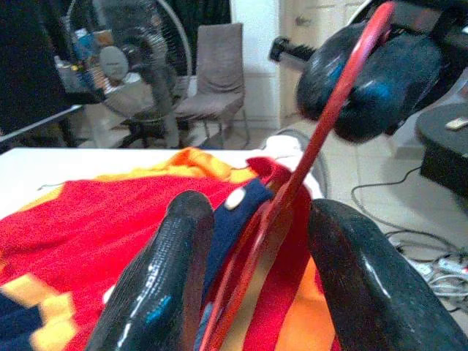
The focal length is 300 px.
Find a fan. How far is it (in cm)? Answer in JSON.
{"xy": [130, 50], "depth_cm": 91.0}
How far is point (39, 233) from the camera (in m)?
0.288
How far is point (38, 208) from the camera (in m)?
0.334
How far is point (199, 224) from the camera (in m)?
0.077
